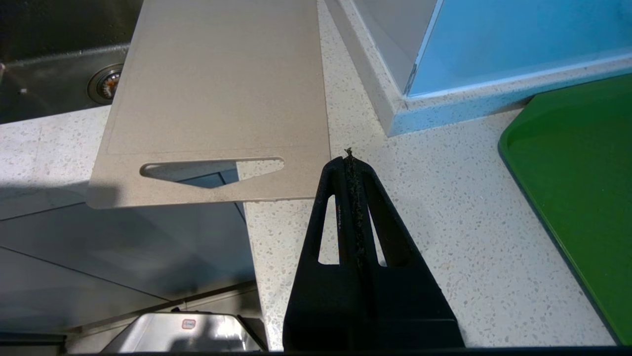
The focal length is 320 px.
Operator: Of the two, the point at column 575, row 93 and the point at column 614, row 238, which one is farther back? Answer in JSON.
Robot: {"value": "point at column 575, row 93"}
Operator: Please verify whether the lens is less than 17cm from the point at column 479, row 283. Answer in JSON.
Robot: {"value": false}
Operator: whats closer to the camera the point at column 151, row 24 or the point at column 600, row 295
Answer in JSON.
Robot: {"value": "point at column 600, row 295"}
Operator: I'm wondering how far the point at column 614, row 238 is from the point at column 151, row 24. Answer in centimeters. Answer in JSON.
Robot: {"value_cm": 61.9}
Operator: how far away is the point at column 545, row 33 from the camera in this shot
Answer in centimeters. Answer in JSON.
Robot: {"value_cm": 30.3}
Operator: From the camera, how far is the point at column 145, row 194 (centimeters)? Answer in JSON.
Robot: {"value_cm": 32.8}
